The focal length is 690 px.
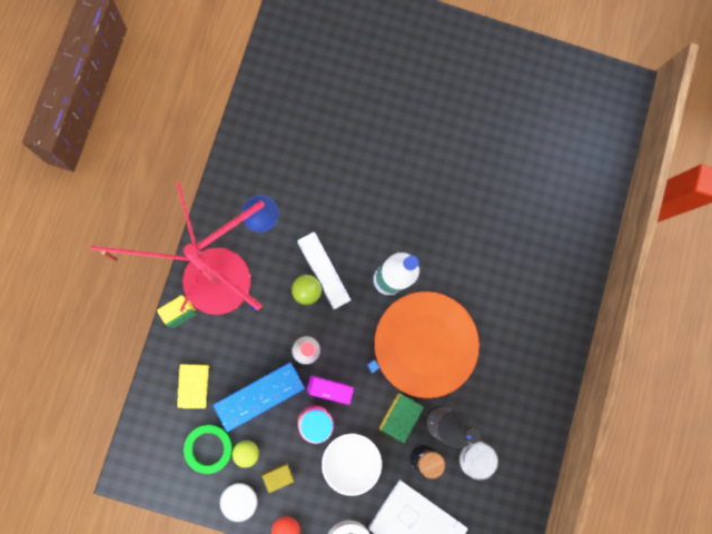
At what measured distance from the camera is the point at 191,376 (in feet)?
5.24

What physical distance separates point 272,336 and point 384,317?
27.3 centimetres

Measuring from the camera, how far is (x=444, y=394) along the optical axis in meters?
1.66

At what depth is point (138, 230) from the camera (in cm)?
258.6

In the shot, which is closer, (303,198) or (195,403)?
(195,403)

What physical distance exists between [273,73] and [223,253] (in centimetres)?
47.4

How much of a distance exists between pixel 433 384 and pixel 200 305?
1.923ft

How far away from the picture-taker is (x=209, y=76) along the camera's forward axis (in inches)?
106.00

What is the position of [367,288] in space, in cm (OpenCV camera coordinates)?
(2.8, 5.3, 169.4)

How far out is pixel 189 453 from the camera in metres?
1.58

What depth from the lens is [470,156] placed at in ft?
5.79

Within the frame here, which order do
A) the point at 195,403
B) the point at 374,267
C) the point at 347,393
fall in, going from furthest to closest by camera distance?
the point at 374,267 > the point at 195,403 > the point at 347,393

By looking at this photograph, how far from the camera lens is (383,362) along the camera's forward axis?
165.4cm

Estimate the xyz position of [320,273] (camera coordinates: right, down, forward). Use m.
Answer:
(-0.083, 0.015, 1.648)

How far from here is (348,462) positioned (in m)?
1.63

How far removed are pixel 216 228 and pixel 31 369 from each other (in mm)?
1254

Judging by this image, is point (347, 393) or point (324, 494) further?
point (324, 494)

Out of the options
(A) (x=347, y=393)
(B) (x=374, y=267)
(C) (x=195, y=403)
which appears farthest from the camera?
(B) (x=374, y=267)

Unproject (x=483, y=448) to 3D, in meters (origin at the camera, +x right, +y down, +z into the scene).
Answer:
(0.299, 0.427, 1.637)

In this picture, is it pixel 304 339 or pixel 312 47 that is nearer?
pixel 304 339

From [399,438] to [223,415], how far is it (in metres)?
0.41

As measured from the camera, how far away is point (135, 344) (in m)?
2.53

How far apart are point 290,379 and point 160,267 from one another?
46.67 inches
